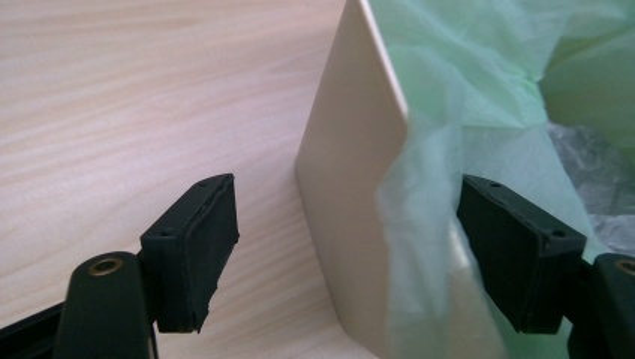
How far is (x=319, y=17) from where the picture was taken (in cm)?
26.5

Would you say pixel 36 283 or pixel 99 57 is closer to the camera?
pixel 36 283

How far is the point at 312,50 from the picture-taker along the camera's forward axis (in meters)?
0.25

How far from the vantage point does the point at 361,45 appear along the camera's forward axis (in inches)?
3.26

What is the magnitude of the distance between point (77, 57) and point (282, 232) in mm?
176

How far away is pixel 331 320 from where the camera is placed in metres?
0.20

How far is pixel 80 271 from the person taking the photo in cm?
6.2

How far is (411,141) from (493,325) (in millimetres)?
42

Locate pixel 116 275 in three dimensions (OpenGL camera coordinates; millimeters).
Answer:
(-38, -18, -61)

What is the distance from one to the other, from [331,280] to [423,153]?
133mm

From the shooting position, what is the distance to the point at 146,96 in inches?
8.38

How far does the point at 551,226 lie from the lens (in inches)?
2.67

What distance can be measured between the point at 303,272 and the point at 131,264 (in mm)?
146

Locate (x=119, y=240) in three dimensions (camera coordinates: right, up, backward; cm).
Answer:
(-11.3, -3.5, -18.5)

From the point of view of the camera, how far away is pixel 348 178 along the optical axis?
13.1cm

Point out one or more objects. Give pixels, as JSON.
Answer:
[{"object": "green film", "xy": [450, 150]}, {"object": "cream wall", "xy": [352, 195]}]

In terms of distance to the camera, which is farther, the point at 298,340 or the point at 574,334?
the point at 298,340

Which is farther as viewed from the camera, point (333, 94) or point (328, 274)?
point (328, 274)
